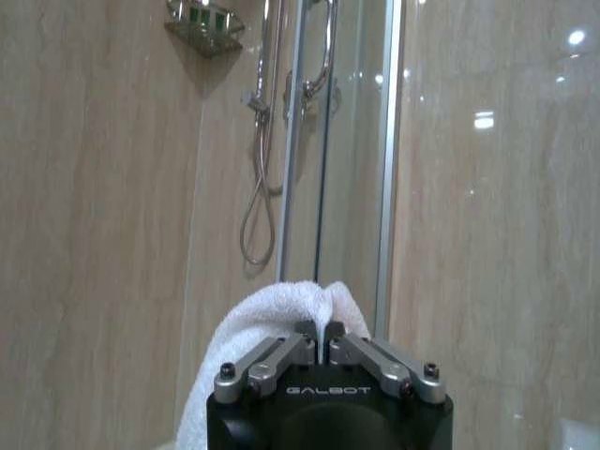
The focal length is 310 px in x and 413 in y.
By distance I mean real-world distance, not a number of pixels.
line length the point at (130, 346) to the point at (376, 273) - 37.4 inches.
farther from lens, the point at (154, 37) or the point at (375, 187) - The point at (154, 37).
sensor-to-point at (376, 273) distance - 34.7 inches.
direct distance the point at (375, 187)–the point at (55, 319) - 41.3 inches.
the point at (55, 319) depth value - 37.8 inches.
